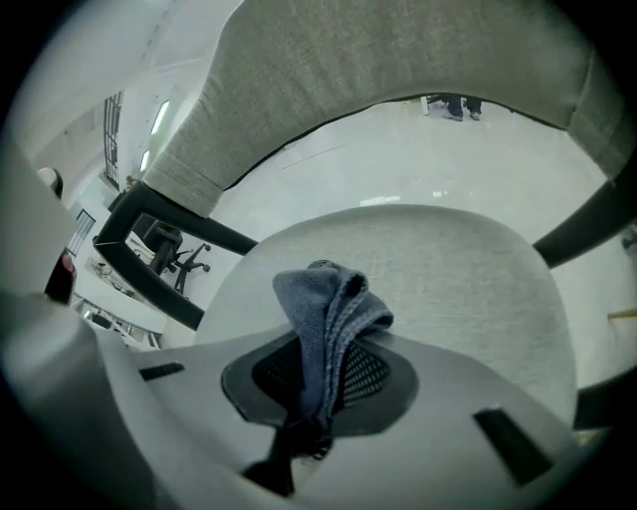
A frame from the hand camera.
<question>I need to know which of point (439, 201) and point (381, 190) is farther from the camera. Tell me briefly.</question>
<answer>Seen from the camera, of point (439, 201) and point (381, 190) the further one is point (381, 190).</answer>
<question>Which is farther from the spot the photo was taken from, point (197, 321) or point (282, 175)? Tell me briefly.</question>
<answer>Of point (197, 321) and point (282, 175), the one farther from the camera is point (282, 175).</answer>
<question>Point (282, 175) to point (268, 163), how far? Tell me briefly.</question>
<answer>Point (282, 175) and point (268, 163) sit about 97 centimeters from each other.</answer>
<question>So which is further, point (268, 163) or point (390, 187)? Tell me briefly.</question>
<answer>In this photo, of point (268, 163) and point (390, 187), the more distant one is point (268, 163).</answer>
